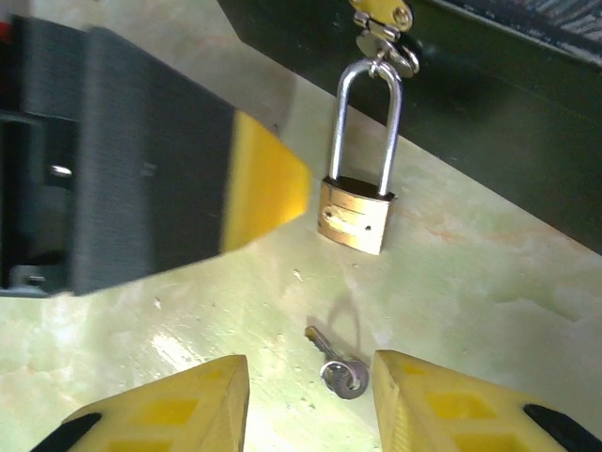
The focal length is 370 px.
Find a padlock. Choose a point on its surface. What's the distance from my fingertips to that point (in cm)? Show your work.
Where the fingertips would meet: at (310, 370), depth ≈ 9.3 cm
Padlock: at (354, 206), depth ≈ 14.5 cm
Ahead = object depth − fingertip depth = 14.5 − 9.3 = 5.2 cm
Right of the fingertips ≈ 1.8 cm
Down from the fingertips ≈ -4.4 cm
Distance = √(ahead² + right² + down²) = √(5.2² + 1.8² + (-4.4)²) = 7.0 cm
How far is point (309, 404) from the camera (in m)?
0.152
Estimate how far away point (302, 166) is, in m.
0.113
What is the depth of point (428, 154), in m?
0.165
